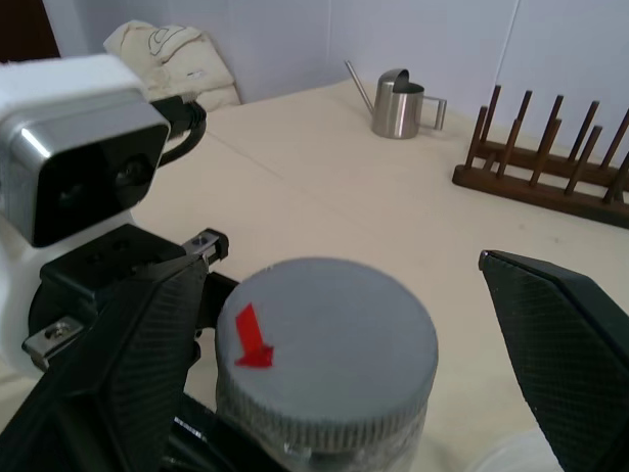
The distance of the surface at (x=200, y=280) from the lid near (x=325, y=347) is about 3.1 cm.
In this image, the depth of the lid near (x=325, y=347) is roughly 8.8 cm.
Of the surface at (x=457, y=135) and the surface at (x=283, y=368), the one sitting further away is the surface at (x=457, y=135).
The surface at (x=271, y=421) is at a depth of 7.8 cm.
Seen from the camera, the surface at (x=342, y=242) lies at a depth of 39.9 cm.
The camera's distance to the surface at (x=425, y=148) is greater than its distance to the surface at (x=4, y=273) by 44.5 cm.
The distance between the lens and the surface at (x=200, y=280) is 8.9 cm.
